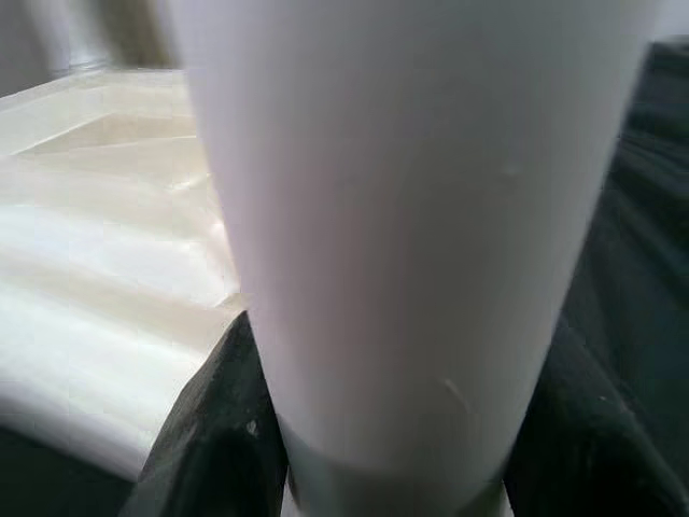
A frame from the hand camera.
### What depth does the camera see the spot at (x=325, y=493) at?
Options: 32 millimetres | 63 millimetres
63 millimetres

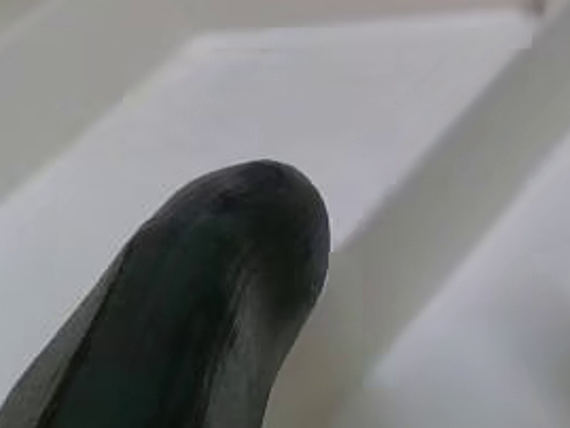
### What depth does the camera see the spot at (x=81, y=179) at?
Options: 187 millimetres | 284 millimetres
187 millimetres

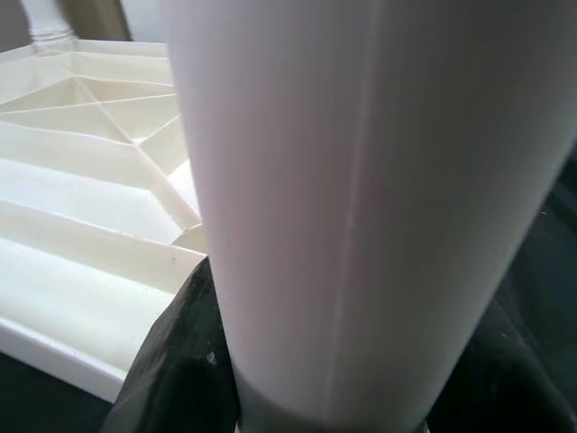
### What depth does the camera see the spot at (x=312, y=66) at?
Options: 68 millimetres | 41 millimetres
41 millimetres

